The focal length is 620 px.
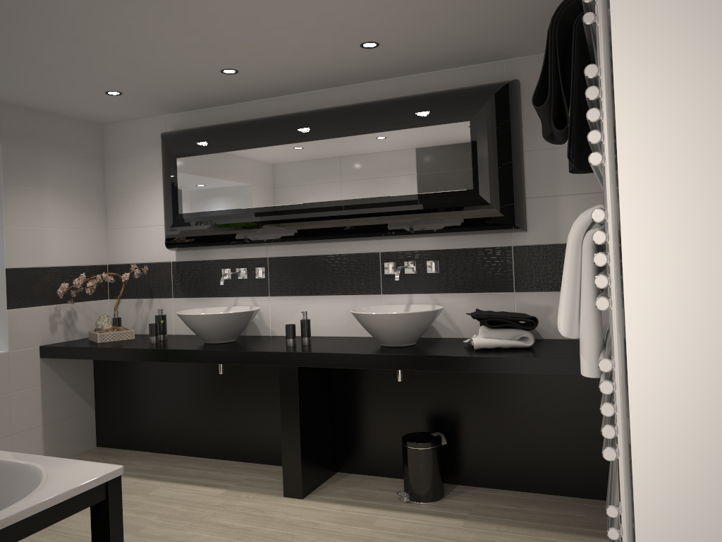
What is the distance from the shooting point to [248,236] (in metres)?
4.27

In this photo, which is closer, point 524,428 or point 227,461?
point 524,428

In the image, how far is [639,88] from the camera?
724mm

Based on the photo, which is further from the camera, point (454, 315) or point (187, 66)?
point (454, 315)

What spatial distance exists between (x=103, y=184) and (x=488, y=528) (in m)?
3.83

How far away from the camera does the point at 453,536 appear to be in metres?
3.04

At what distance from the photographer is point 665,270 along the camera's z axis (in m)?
0.71

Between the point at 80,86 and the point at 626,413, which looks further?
the point at 80,86

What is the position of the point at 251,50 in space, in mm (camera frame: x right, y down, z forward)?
(-599, -1091, 3413)

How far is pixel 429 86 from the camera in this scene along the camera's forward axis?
396 cm

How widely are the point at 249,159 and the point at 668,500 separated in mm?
3750

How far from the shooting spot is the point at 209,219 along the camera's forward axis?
4.33 meters

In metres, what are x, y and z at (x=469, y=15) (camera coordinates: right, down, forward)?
(0.53, -1.14, 3.04)

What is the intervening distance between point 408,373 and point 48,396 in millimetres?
2621

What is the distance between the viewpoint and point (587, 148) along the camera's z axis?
126 centimetres

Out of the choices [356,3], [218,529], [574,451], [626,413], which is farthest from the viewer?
[574,451]

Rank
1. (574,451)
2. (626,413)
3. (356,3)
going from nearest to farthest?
(626,413) → (356,3) → (574,451)

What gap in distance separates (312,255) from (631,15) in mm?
3643

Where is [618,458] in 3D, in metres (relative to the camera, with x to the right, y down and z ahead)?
(0.40, 0.32, 0.98)

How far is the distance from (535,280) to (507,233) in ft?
1.06

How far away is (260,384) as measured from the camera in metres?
4.25

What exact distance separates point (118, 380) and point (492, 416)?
9.32 feet

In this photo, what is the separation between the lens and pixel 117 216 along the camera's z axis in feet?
16.4
